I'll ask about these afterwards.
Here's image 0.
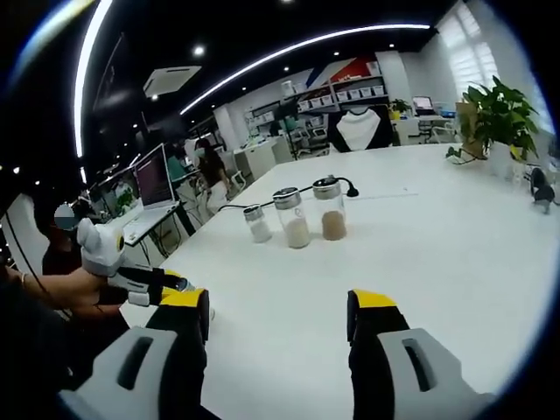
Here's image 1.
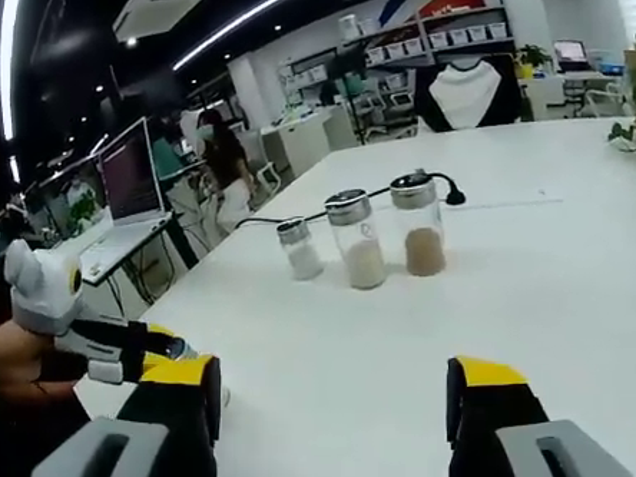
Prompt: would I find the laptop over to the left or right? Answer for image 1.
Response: Left.

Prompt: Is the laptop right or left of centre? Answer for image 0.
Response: Left.

